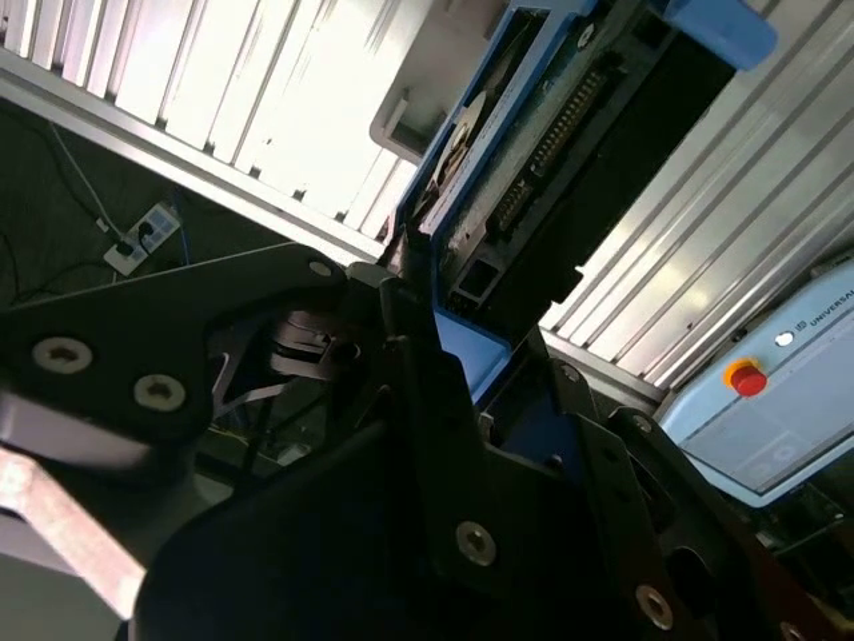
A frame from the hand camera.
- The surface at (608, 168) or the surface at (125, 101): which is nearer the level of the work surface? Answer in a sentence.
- It's the surface at (125, 101).
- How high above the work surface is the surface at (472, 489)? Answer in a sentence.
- It's 0.394 m up.
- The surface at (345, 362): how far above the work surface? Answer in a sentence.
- Its height is 0.351 m.
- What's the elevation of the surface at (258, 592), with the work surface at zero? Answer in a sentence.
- Its height is 0.411 m.
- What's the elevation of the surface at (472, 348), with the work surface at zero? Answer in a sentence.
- It's 0.337 m up.
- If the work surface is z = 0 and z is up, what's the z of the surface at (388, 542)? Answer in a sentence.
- Its height is 0.401 m.
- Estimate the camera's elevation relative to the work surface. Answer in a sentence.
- It's 0.444 m up.
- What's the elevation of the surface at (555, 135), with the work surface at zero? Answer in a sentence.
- It's 0.324 m up.
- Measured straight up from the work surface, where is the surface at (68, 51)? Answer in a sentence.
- It's 0.000 m up.
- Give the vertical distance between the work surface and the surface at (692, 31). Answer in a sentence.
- It's 0.335 m up.
